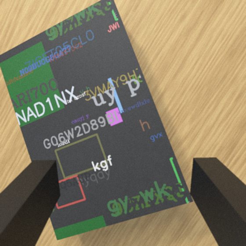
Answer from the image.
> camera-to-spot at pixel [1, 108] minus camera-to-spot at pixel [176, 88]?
4.0 cm.
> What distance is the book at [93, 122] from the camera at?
16.1 cm.
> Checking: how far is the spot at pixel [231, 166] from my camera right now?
16.6 cm.
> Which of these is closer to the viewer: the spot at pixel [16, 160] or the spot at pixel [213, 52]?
The spot at pixel [213, 52].
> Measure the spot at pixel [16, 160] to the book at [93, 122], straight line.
11.6 cm.
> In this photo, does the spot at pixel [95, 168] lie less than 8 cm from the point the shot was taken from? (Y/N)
N.
